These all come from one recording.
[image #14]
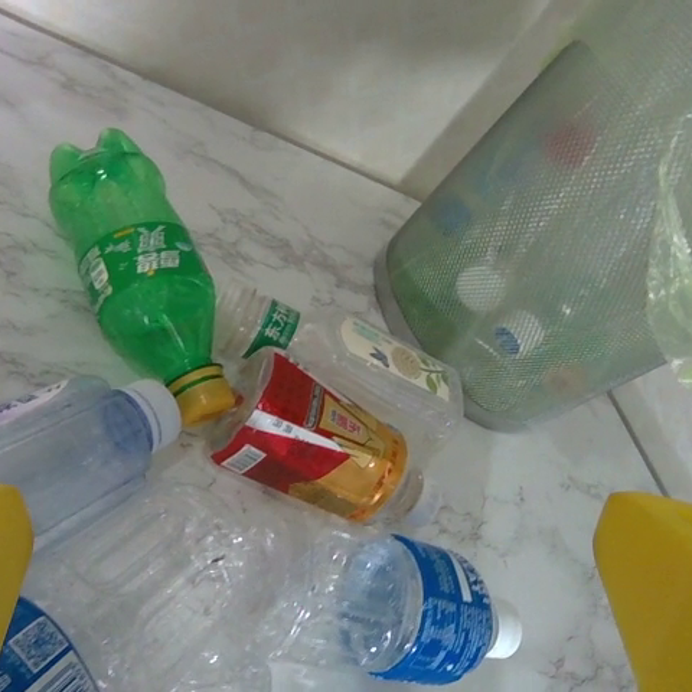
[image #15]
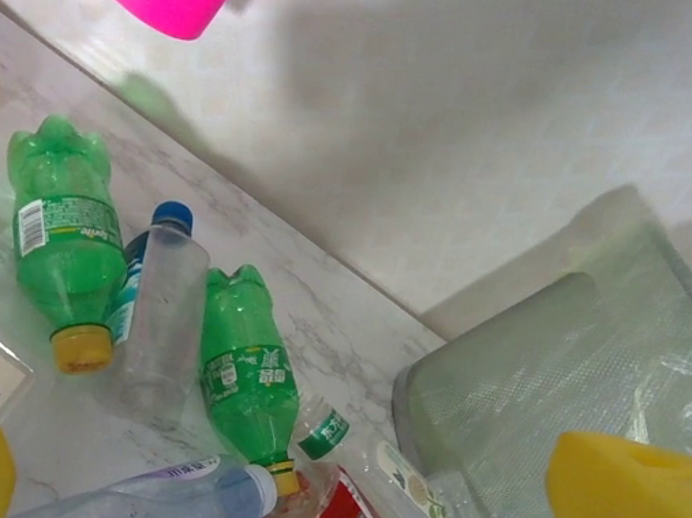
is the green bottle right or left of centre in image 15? Left
